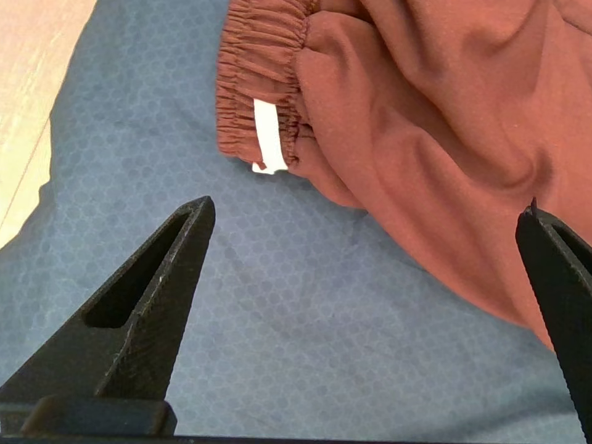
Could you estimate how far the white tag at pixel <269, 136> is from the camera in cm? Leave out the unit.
19.6
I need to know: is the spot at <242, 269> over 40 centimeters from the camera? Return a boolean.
False
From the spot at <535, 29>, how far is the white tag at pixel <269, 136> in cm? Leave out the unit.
14.7
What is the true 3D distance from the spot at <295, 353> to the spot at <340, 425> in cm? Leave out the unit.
5.1
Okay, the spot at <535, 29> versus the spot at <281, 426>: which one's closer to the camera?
spot at <535, 29>
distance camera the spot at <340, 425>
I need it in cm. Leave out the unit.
22.9
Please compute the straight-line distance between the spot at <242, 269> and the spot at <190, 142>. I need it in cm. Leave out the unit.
7.7
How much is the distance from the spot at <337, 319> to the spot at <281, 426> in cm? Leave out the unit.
6.8
